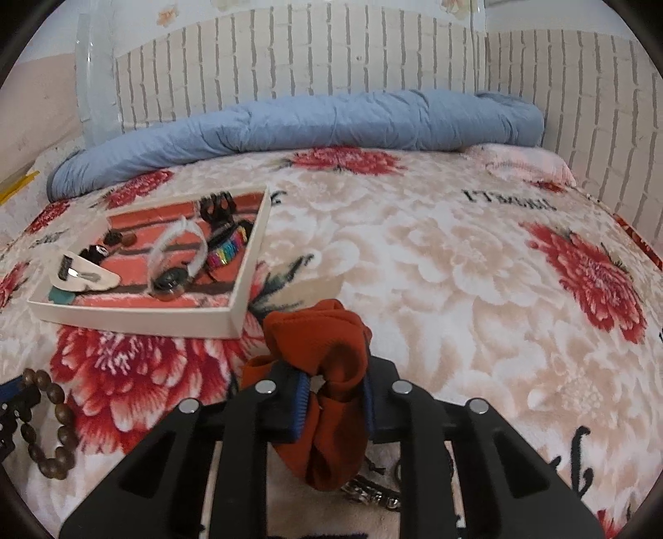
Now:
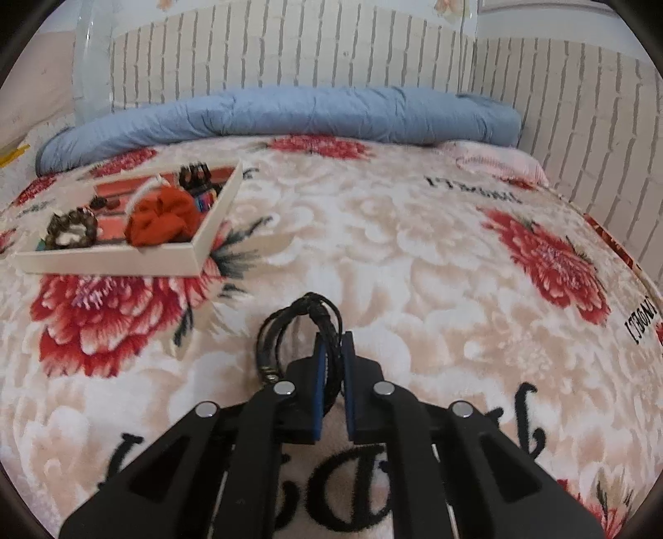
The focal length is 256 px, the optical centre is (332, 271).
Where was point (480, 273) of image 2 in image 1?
[538, 309]
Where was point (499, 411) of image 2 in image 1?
[558, 459]
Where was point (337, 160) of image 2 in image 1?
[369, 176]
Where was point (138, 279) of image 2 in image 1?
[167, 340]
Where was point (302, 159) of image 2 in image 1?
[333, 178]
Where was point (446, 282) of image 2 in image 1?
[507, 324]
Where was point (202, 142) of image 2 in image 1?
[219, 161]
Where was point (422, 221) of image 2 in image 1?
[472, 249]
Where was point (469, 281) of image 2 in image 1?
[529, 320]
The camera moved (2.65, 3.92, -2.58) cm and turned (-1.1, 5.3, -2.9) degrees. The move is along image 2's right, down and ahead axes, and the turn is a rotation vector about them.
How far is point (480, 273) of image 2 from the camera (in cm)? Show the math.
Match in image 1: (538, 309)
Lens distortion: too large to triangulate
Depth ≈ 23.3 cm
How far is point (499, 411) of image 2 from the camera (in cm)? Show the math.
Match in image 1: (558, 459)
Lens distortion: too large to triangulate
Depth ≈ 12.2 cm
